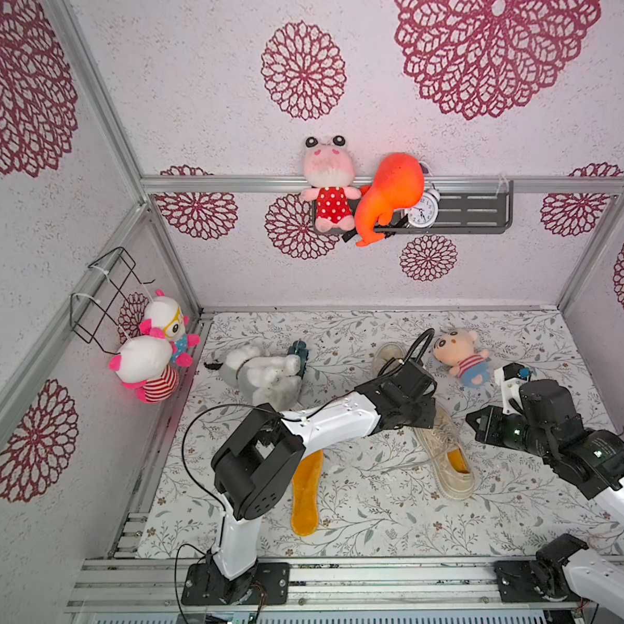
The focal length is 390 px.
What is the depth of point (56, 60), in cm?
70.8
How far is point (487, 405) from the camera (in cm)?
65.2
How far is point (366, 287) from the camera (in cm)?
122.8
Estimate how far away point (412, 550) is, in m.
0.80
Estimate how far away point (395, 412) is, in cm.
67.1
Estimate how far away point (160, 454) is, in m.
0.95
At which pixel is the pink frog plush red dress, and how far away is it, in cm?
(330, 166), 83.5 cm
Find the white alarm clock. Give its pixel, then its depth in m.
(425, 214), 0.919 m
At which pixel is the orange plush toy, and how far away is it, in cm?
(397, 184), 84.3 cm
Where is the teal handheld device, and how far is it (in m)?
(298, 348), 1.020 m
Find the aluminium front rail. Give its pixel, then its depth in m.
(101, 584), 0.767 m
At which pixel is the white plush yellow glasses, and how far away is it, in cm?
(164, 318), 94.6 cm
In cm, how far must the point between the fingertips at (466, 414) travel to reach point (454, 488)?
18.8
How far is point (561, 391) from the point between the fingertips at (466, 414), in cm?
23.7
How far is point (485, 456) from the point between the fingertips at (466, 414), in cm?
23.8
